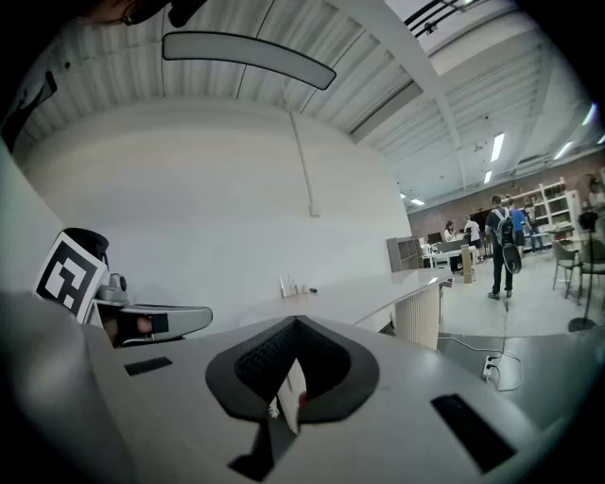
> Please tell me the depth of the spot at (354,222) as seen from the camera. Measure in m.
1.270
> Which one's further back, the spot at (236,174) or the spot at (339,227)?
spot at (339,227)
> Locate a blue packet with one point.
Not in the image.
